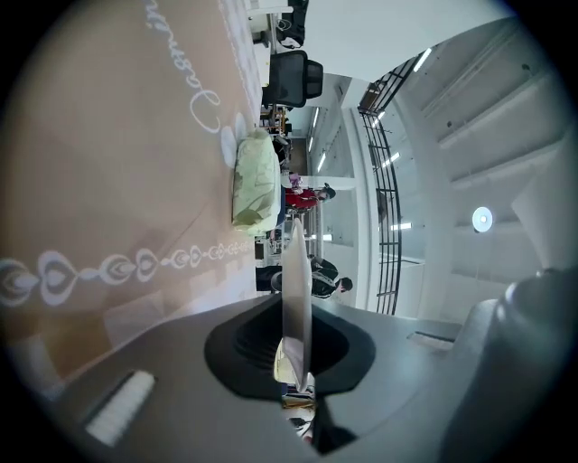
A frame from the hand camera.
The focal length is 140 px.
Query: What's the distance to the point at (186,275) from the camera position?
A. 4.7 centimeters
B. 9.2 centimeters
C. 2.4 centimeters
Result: B
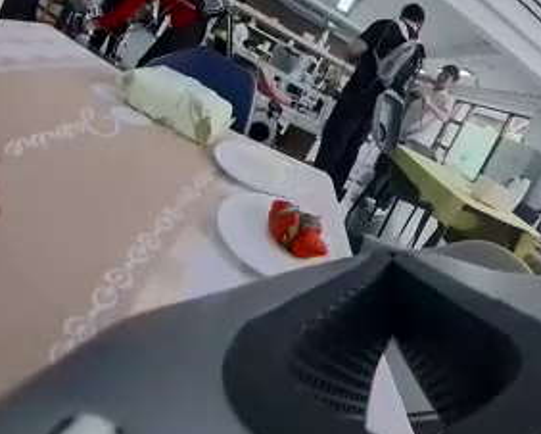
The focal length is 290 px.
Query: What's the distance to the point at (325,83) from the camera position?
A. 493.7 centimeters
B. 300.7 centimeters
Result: B
